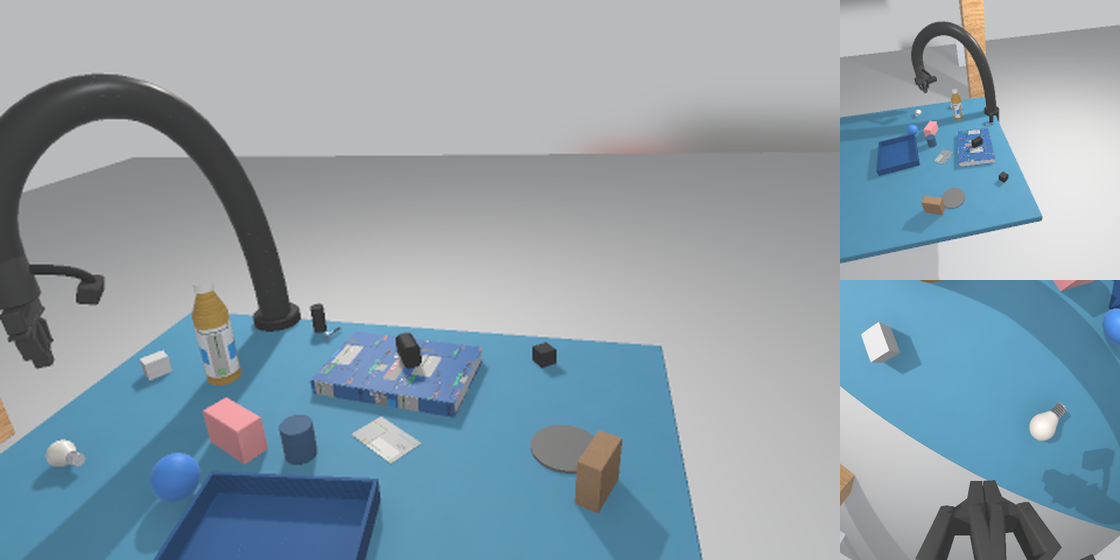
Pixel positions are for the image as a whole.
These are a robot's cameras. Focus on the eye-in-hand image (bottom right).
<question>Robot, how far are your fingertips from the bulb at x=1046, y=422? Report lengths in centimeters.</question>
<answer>Something like 11.7 cm.</answer>
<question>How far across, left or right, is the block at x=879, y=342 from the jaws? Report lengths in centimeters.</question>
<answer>Best guess: 10.4 cm to the left.</answer>
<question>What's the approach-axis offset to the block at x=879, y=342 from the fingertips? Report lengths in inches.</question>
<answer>3.4 in along the approach axis.</answer>
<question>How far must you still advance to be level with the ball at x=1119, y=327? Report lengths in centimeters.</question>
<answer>The ball at x=1119, y=327 is 7.2 cm ahead.</answer>
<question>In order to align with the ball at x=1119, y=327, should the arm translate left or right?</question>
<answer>Looks like right.</answer>
